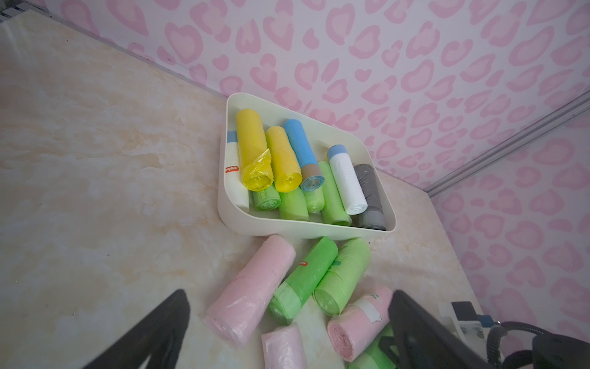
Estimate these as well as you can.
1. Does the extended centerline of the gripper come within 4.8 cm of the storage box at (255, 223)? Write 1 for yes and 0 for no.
0
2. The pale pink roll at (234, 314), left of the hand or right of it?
The pale pink roll at (234, 314)? left.
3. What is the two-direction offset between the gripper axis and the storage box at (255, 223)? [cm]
Go 4.6 cm left and 8.7 cm down.
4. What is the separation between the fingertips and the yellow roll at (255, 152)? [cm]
My estimate: 25.6 cm.
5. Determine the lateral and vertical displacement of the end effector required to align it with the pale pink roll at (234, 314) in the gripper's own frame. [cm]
You'd move 6.0 cm left and 13.9 cm down.
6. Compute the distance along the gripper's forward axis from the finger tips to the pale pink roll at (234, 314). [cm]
8.2 cm.
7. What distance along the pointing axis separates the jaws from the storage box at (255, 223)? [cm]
The storage box at (255, 223) is 16.9 cm ahead.
